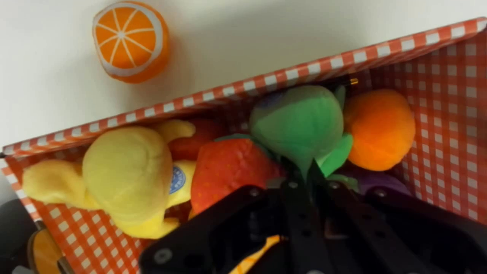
Measured from the camera, the closer of the yellow plush toy at (127, 172) and the orange-slice toy at (129, 38) is the yellow plush toy.
The round orange plush toy at (382, 129) lies at roughly 7 in from the camera.
